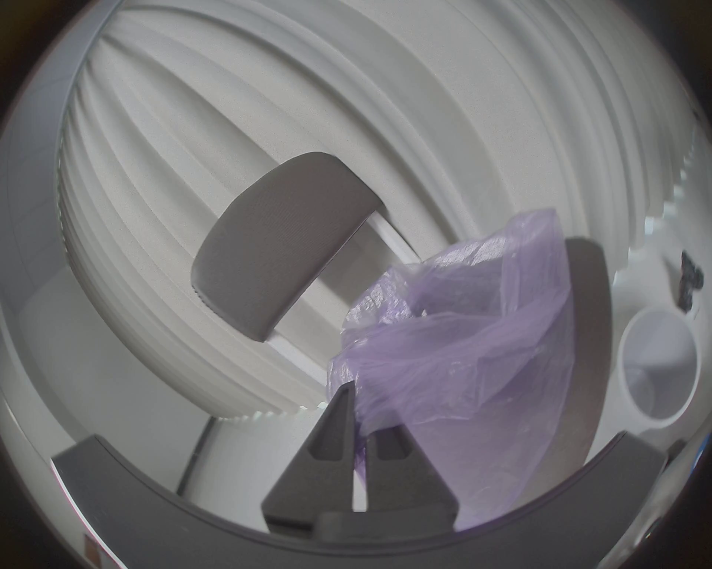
**Question:** What depth would a depth sensor at the camera report for the spot at (362, 191)?
[1] 60.3 centimetres
[2] 38.6 centimetres
[3] 94.2 centimetres
**Answer:** [2]

**Question:** In terms of distance to the camera, which is greater: the spot at (299, 307) or the spot at (276, 186)?
[1] the spot at (299, 307)
[2] the spot at (276, 186)
**Answer:** [1]

**Question:** How far from the camera would you say the spot at (289, 150) is?
[1] 37.1 centimetres
[2] 75.9 centimetres
**Answer:** [1]

**Question:** Can you tell me which is farther away, the spot at (195, 278) or the spot at (289, 354)?
[1] the spot at (195, 278)
[2] the spot at (289, 354)
**Answer:** [2]

**Question:** Between the spot at (195, 278) and the spot at (377, 139), what's the distance?
[1] 80.4 centimetres
[2] 40.9 centimetres
[3] 20.8 centimetres
**Answer:** [2]

**Question:** Tell me the distance between the spot at (289, 150) and the spot at (276, 186).
[1] 13.0 centimetres
[2] 23.4 centimetres
**Answer:** [1]

**Question:** Depth estimate for the spot at (377, 139), please.
[1] 8.9 centimetres
[2] 20.6 centimetres
[3] 13.6 centimetres
[4] 31.3 centimetres
**Answer:** [4]

